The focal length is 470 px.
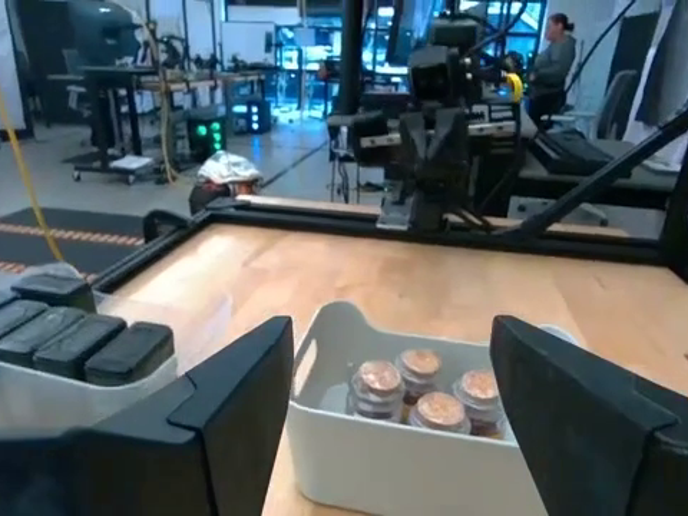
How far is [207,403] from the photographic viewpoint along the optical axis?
6.5 cm

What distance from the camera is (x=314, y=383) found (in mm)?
390

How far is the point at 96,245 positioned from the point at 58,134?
382.7 centimetres

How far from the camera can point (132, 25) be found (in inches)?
170.04

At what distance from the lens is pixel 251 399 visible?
7.6 cm

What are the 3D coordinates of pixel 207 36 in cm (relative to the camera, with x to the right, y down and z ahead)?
(-144.2, -233.4, 489.8)

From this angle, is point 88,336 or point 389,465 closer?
point 389,465

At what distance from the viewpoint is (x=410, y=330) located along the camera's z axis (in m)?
0.496

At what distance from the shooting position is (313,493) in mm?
296

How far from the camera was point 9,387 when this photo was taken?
292 millimetres

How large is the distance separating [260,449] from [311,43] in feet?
18.514

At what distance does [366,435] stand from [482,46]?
461 mm

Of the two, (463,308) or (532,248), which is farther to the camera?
(532,248)

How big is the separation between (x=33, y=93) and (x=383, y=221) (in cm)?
622.7

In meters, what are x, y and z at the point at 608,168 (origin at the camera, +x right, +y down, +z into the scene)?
(0.375, -0.127, 0.654)

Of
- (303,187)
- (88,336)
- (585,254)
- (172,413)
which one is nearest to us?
(172,413)

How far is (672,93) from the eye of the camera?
131.27 inches
